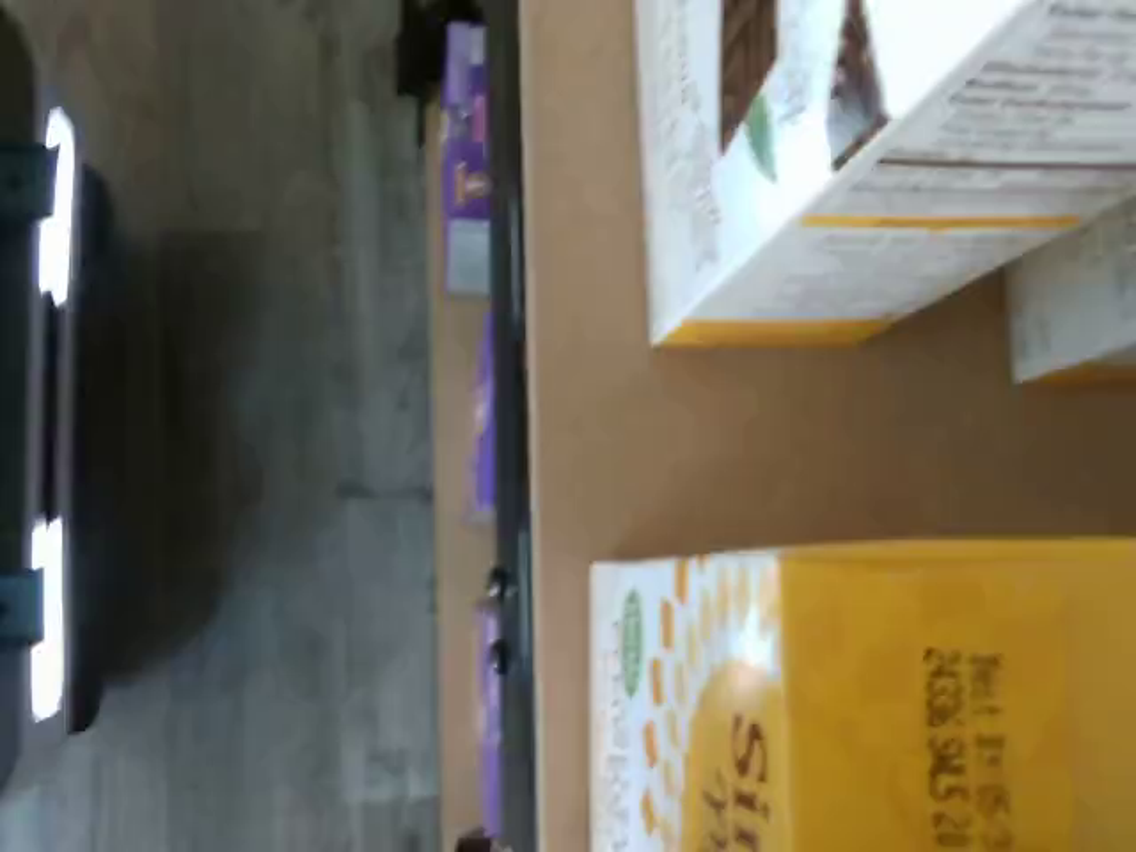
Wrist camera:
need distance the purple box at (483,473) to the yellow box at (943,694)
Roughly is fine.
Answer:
62 cm
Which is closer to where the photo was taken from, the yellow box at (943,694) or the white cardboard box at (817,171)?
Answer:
The yellow box
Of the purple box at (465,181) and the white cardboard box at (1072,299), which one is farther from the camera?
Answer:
The purple box
